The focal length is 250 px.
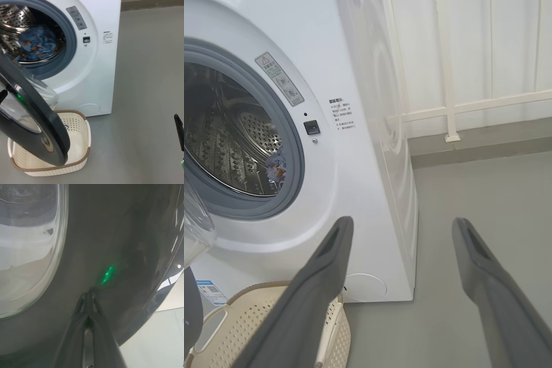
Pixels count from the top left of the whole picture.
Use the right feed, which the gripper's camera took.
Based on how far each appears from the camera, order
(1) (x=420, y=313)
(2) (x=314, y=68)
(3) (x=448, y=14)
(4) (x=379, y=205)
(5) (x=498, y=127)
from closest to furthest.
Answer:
(2) (x=314, y=68) < (4) (x=379, y=205) < (1) (x=420, y=313) < (3) (x=448, y=14) < (5) (x=498, y=127)

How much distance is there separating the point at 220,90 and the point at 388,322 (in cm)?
80.2

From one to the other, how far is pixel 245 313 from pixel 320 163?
0.421 metres

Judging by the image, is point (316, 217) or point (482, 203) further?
point (482, 203)

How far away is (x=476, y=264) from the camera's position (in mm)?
76

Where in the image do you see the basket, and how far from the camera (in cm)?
(239,330), 57.6 cm

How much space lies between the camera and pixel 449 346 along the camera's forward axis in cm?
48.1

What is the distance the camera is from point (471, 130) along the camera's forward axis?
132.0 cm

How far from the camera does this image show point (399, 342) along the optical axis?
521mm

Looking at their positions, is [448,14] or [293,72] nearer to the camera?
[293,72]

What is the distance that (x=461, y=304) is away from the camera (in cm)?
55.4

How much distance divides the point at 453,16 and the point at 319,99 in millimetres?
1028

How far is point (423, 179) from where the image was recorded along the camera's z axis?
113.0 centimetres

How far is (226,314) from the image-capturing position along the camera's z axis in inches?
22.11

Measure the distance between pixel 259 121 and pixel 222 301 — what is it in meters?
0.539

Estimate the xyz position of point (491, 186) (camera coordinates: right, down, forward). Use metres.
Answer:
(0.485, 0.007, 0.951)

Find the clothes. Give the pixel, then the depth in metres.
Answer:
(276, 169), 0.640 metres

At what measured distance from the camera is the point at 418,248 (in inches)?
29.76

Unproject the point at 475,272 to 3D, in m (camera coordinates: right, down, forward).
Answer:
(0.035, 0.029, 0.076)
